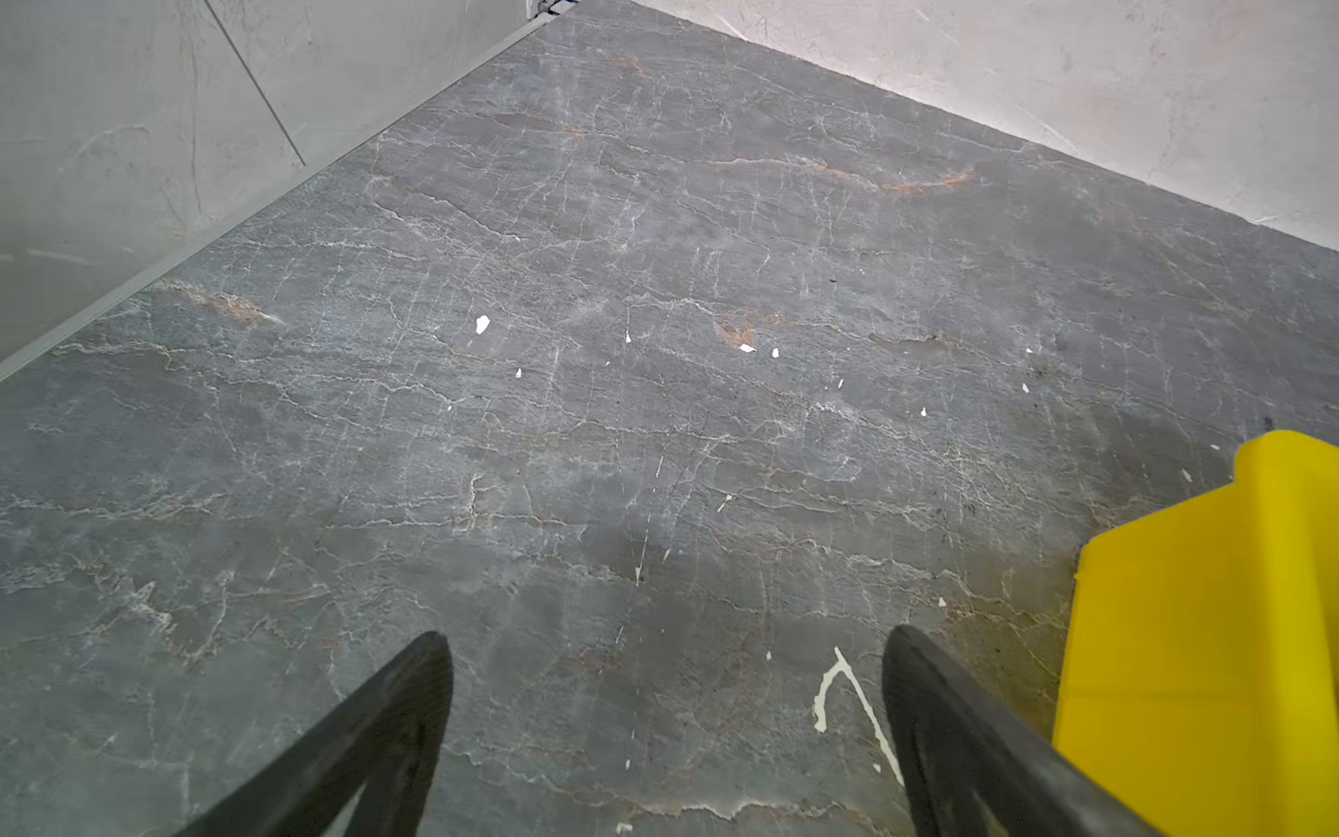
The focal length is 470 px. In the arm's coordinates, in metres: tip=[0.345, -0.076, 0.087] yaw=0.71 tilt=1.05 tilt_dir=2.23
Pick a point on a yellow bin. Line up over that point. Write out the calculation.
Yellow bin: pixel (1197, 719)
Going straight down, the gripper lands at: (644, 698)
Error right in the image ~ 0.130 m
Error up in the image ~ -0.008 m
Image right, in the arm's axes = (cos(yaw), sin(yaw)) = (cos(0.71), sin(0.71)) = (0.758, 0.652)
Image up, in the arm's axes = (-sin(yaw), cos(yaw)) = (-0.652, 0.758)
Move = error right * image right + error up * image up = 0.130 * (0.758, 0.652) + (-0.008) * (-0.652, 0.758) = (0.104, 0.079) m
Goal = tip + move = (0.345, -0.076) + (0.104, 0.079) = (0.449, 0.003) m
Distance to move = sqrt(0.104**2 + 0.079**2) = 0.131 m
Lined up already (within 0.02 m)? 0.131 >= 0.02, so no
